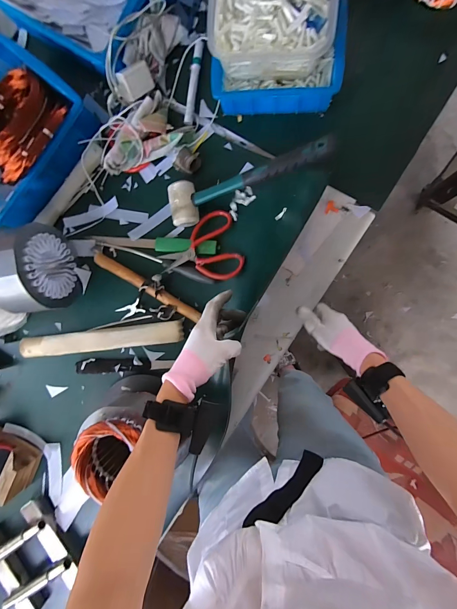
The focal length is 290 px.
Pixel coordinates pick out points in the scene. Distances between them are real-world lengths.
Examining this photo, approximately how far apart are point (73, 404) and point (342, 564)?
0.534 m

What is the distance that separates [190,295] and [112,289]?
190 mm

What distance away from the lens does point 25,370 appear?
60.8 cm

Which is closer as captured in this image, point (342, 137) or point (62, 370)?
point (342, 137)

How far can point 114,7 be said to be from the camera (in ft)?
1.571

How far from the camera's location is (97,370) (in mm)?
578

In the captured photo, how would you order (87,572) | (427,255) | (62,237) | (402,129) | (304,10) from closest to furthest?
(87,572), (304,10), (402,129), (62,237), (427,255)

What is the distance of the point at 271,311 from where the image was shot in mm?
526

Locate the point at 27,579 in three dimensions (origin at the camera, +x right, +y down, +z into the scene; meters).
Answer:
(-0.403, 0.552, 0.582)

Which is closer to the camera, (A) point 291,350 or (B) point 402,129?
(B) point 402,129

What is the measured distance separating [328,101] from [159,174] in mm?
313

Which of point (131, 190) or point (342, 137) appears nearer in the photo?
point (342, 137)

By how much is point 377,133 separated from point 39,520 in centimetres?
95.1

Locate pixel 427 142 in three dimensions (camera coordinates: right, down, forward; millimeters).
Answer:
(721, -585, 1050)

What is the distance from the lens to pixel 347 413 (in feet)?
2.292

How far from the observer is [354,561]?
29.0 centimetres

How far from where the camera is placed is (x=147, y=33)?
478mm

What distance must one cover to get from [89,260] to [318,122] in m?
0.492

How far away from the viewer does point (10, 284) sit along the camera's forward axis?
43.7 centimetres

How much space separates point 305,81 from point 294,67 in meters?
0.044

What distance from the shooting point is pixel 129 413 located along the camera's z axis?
465 millimetres

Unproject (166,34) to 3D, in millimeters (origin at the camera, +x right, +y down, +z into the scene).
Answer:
(-106, -467, 502)

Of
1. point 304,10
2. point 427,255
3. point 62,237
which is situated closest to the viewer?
point 304,10
